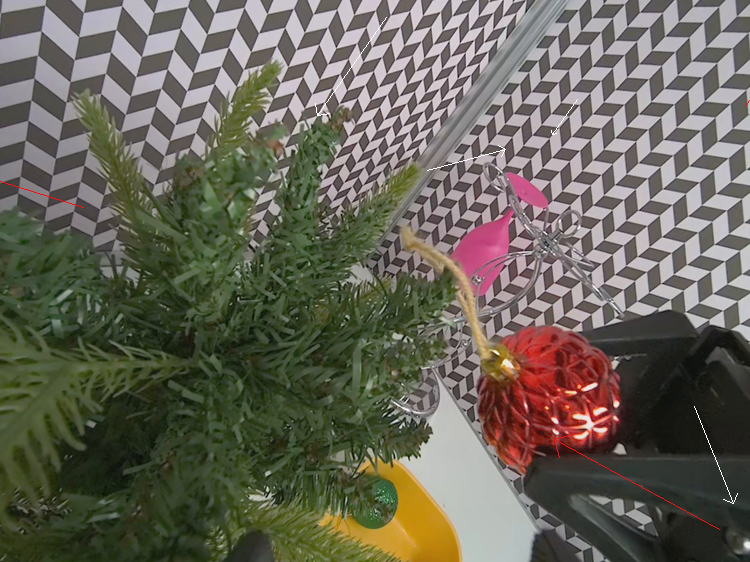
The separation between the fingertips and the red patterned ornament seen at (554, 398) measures 86 mm.
